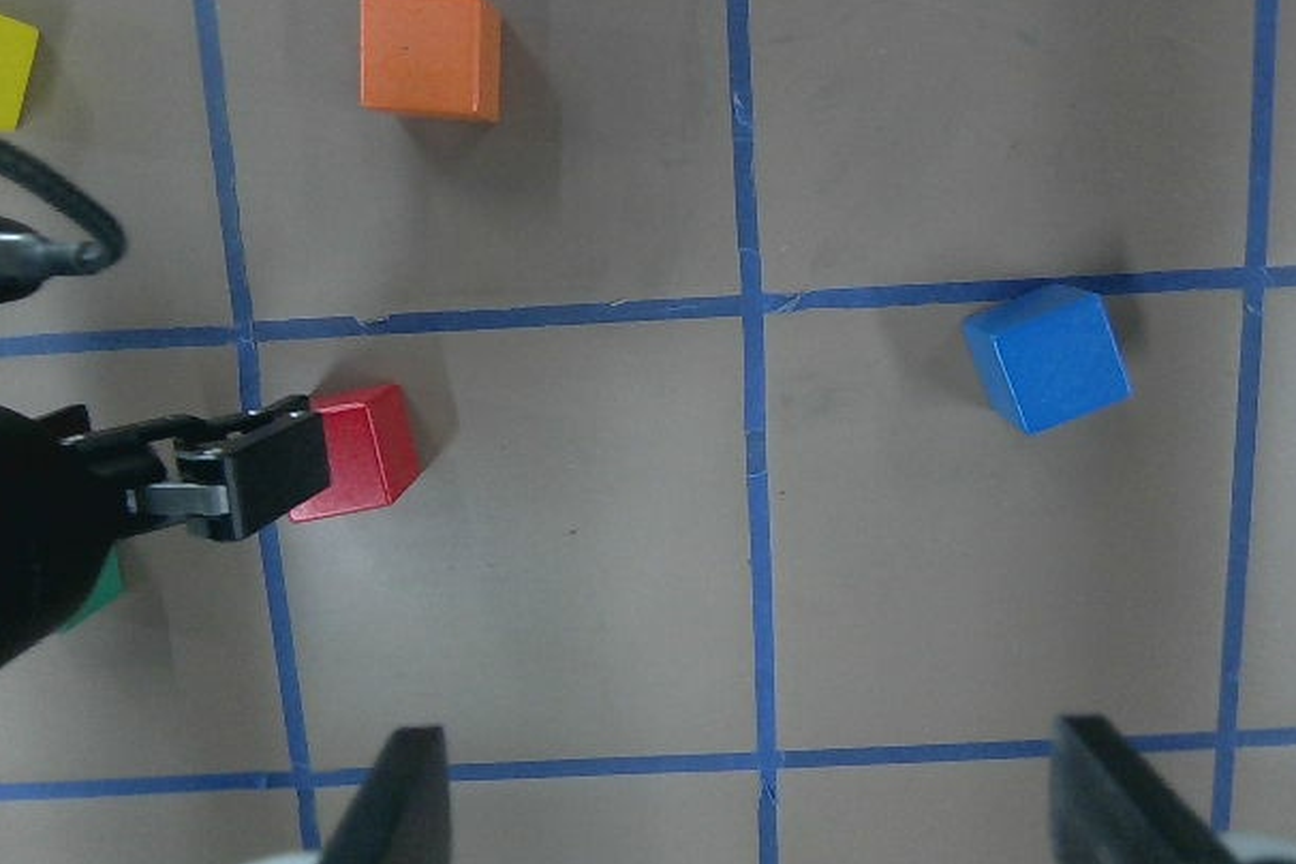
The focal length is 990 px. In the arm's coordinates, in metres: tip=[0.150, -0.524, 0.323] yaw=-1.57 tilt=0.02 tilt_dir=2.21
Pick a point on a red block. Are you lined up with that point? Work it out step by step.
Red block: at (373, 454)
Spot straight below the gripper: (707, 420)
Offset right in the image ≈ -0.148 m
Offset up in the image ≈ -0.004 m
Image right, in the arm's axes = (cos(yaw), sin(yaw)) = (cos(-1.57), sin(-1.57)) = (0.001, -1.000)
Image up, in the arm's axes = (-sin(yaw), cos(yaw)) = (1.000, 0.001)
Move = offset right * image right + offset up * image up = -0.148 * (0.001, -1.000) + (-0.004) * (1.000, 0.001) = (-0.004, 0.148) m
Goal = tip + move = (0.150, -0.524) + (-0.004, 0.148) = (0.146, -0.376) m
Length of the move = sqrt((-0.004)^2 + 0.148^2) = 0.148 m
Lined up (within 0.02 m)? 0.148 >= 0.02, so no
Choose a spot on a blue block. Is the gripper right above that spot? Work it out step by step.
Blue block: at (1046, 358)
Spot straight below the gripper: (707, 420)
Offset right in the image ≈ 0.144 m
Offset up in the image ≈ 0.032 m
Image right, in the arm's axes = (cos(yaw), sin(yaw)) = (cos(-1.57), sin(-1.57)) = (0.001, -1.000)
Image up, in the arm's axes = (-sin(yaw), cos(yaw)) = (1.000, 0.001)
Move = offset right * image right + offset up * image up = 0.144 * (0.001, -1.000) + 0.032 * (1.000, 0.001) = (0.032, -0.144) m
Goal = tip + move = (0.150, -0.524) + (0.032, -0.144) = (0.182, -0.668) m
Length of the move = sqrt(0.032^2 + (-0.144)^2) = 0.148 m
Lined up (within 0.02 m)? 0.148 >= 0.02, so no
